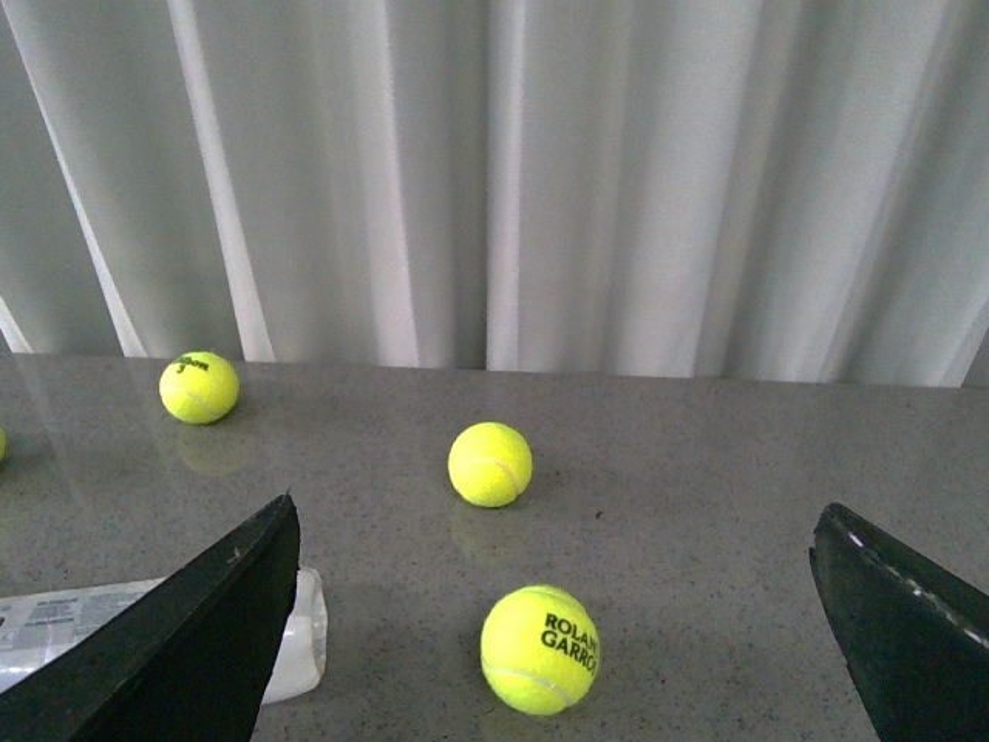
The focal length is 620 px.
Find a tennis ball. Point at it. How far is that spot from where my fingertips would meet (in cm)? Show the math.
Where the fingertips would meet: at (543, 516), depth ≈ 10.0 cm
Tennis ball: at (541, 648), depth ≈ 32.8 cm
Forward = object depth - fingertip depth = 32.8 - 10.0 = 22.8 cm
Right of the fingertips ≈ 1.7 cm
Down from the fingertips ≈ 12.2 cm
Total distance = sqrt(forward^2 + right^2 + down^2) = sqrt(22.8^2 + 1.7^2 + 12.2^2) = 25.9 cm
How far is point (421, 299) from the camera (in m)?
0.666
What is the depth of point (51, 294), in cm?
71.2
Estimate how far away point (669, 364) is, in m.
0.699
